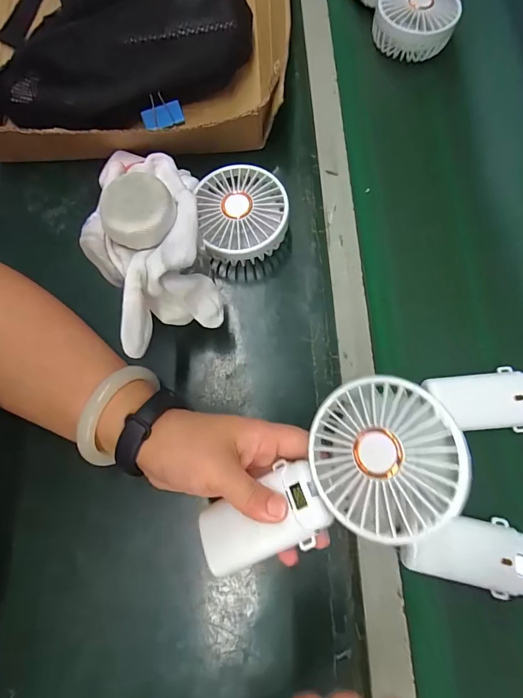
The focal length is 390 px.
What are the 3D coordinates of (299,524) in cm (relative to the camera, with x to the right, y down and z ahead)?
(2.3, 10.6, 25.9)

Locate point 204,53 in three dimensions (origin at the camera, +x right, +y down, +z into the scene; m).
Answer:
(-0.057, -0.296, 0.352)

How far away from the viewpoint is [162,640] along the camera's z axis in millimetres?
321

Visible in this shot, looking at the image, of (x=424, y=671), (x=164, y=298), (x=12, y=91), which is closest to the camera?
(x=164, y=298)

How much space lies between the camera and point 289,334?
0.36m

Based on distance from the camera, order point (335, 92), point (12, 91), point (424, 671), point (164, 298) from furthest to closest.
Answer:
point (335, 92) > point (12, 91) > point (424, 671) > point (164, 298)

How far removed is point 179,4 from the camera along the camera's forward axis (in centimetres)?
33.7

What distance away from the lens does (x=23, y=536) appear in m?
0.32

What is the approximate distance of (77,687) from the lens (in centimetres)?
31.4

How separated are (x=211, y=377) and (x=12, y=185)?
11.08 inches

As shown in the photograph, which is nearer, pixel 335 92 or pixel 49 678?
pixel 49 678

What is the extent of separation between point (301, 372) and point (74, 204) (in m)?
0.28

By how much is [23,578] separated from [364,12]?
668 millimetres

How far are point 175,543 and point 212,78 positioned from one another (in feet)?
1.37

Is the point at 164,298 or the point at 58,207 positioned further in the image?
the point at 58,207

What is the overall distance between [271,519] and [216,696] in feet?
0.53

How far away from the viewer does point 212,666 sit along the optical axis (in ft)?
1.04

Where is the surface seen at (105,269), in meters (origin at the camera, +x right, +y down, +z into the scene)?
(-0.099, -0.052, 0.237)

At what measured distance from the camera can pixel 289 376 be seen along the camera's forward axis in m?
0.35

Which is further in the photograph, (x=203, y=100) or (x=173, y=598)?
(x=203, y=100)

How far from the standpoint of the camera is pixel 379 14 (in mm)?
394

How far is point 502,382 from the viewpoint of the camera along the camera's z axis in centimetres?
34.2

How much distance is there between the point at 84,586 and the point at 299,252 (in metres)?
0.33
